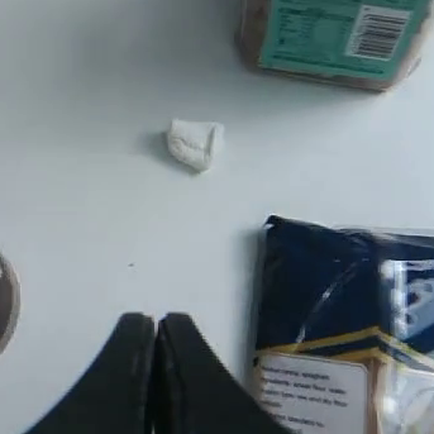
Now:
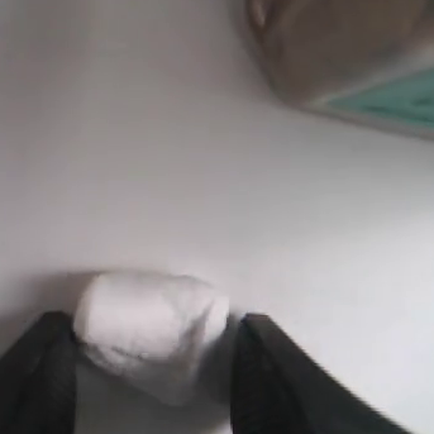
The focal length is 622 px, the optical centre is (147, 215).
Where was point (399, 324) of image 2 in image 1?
[303, 155]
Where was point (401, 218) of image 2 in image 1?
[301, 116]
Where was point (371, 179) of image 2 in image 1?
[288, 102]
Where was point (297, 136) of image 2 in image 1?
[258, 87]
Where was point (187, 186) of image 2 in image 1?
[215, 105]
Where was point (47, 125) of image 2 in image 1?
[162, 85]
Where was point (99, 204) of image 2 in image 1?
[181, 112]
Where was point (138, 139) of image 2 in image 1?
[196, 90]
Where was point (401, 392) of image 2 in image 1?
[306, 182]
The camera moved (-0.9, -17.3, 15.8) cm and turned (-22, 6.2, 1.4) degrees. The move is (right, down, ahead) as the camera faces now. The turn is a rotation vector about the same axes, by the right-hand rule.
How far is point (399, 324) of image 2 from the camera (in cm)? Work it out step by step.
Same point in image 1: (303, 155)
Lens distortion: small
With the camera's turn undone = (303, 155) rotated by (22, -6.2, -1.4) degrees = (242, -108)
Shift in y = -108 - 324 = -432 px
Pixels from centre = -108 - 215 = -323 px
Depth = (focal length · move down - pixels from centre · move ahead) / shift = (622 · (-17.3) - (-323) · 15.8) / (-432) = (-10760.6 - (-5103.4)) / (-432) = -5657.2 / (-432) = 13.1 cm
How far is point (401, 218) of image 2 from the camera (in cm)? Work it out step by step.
Same point in image 1: (301, 116)
Lens distortion: small
With the camera's turn undone = (301, 116) rotated by (22, -6.2, -1.4) degrees = (242, -158)
Shift in y = -158 - 218 = -376 px
Pixels from centre = -158 - 215 = -373 px
Depth = (focal length · move down - pixels from centre · move ahead) / shift = (622 · (-17.3) - (-373) · 15.8) / (-376) = (-10760.6 - (-5893.4)) / (-376) = -4867.2 / (-376) = 12.9 cm
